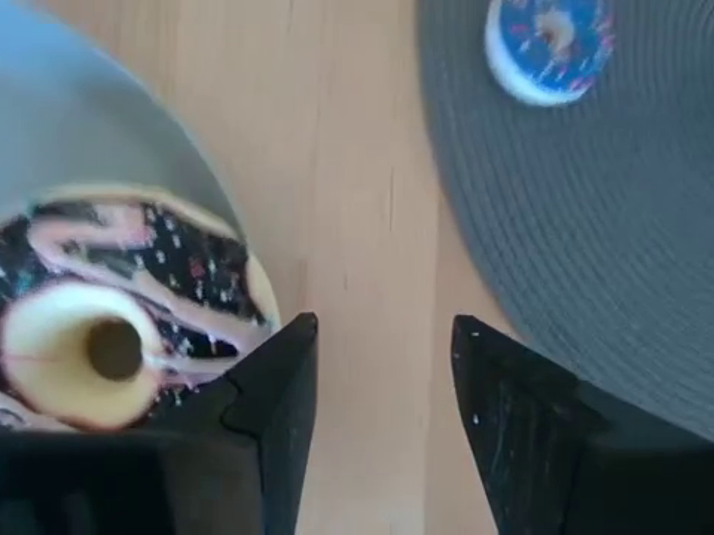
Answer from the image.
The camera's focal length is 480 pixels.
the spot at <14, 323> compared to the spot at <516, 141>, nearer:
spot at <14, 323>
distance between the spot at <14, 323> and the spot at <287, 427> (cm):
7.6
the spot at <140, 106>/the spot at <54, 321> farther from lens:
spot at <140, 106>
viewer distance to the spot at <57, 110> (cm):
13.2
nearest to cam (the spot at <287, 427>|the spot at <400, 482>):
spot at <287, 427>
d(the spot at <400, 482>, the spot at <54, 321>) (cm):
11.5
